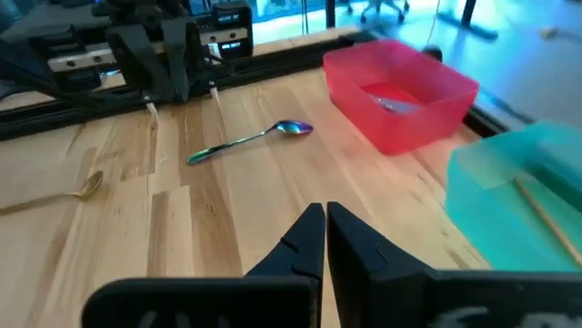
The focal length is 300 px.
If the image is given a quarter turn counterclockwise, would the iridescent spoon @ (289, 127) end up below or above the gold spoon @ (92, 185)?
Above.

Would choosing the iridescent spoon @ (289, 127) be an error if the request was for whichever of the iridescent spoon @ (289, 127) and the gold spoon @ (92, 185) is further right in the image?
No.

